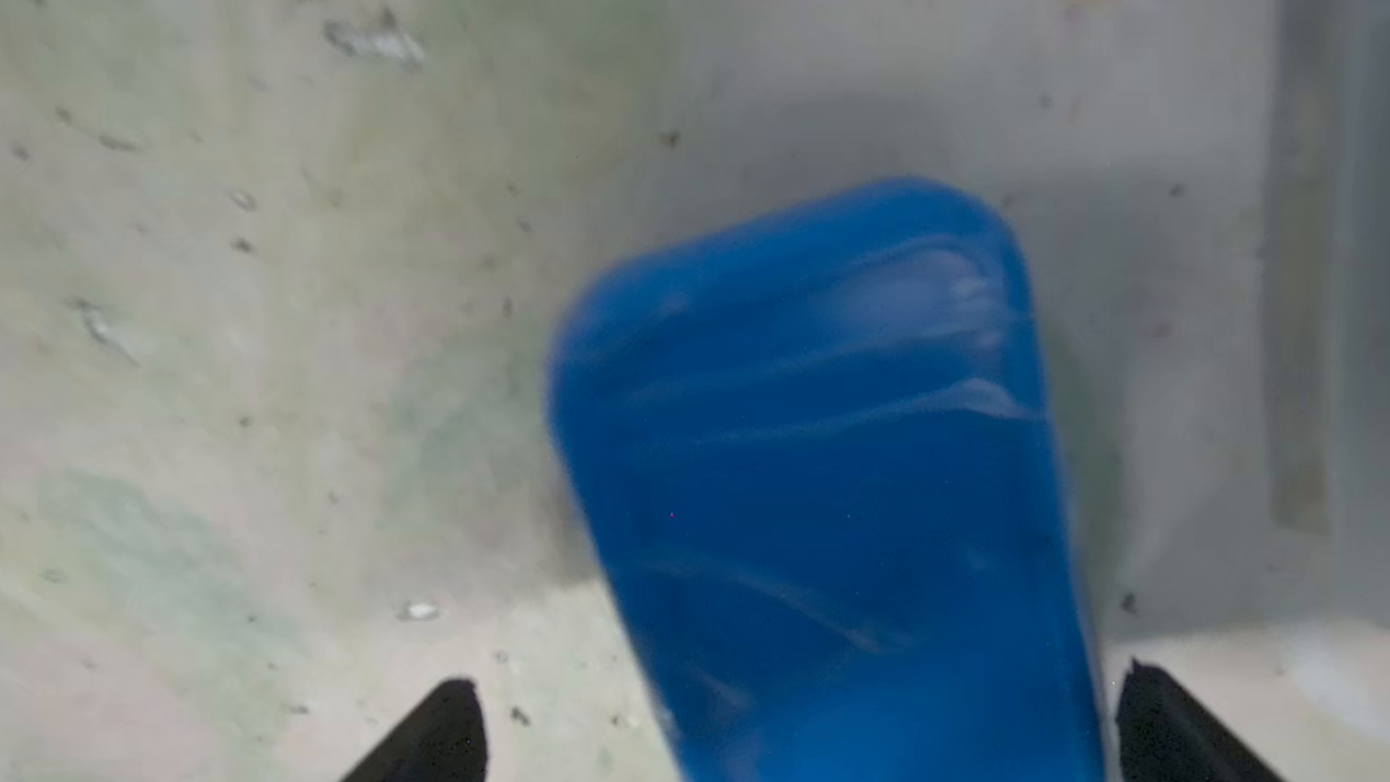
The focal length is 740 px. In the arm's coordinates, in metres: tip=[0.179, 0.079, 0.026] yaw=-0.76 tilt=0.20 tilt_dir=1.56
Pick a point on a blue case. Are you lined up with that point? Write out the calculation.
Blue case: at (922, 775)
Spot straight below the gripper: (784, 713)
Offset right in the picture ≈ 0.018 m
Offset up in the picture ≈ -0.003 m
Picture right, in the arm's axes = (cos(yaw), sin(yaw)) = (cos(-0.76), sin(-0.76)) = (0.725, -0.689)
Picture up, in the arm's axes = (-sin(yaw), cos(yaw)) = (0.689, 0.725)
Move = offset right × picture right + offset up × picture up = 0.018 × (0.725, -0.689) + (-0.003) × (0.689, 0.725) = (0.011, -0.015) m
Goal = tip + move = (0.179, 0.079) + (0.011, -0.015) = (0.190, 0.064) m
Distance to move = √(0.011² + (-0.015)²) = 0.019 m
Lined up (within 0.02 m)? 0.019 < 0.02, so yes
